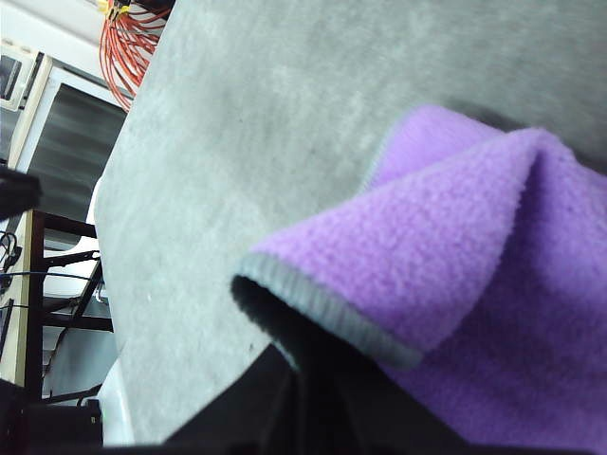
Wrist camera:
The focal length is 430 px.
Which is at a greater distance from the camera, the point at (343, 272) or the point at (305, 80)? the point at (305, 80)
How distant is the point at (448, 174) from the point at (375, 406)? 5.6 cm
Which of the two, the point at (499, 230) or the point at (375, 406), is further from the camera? the point at (499, 230)
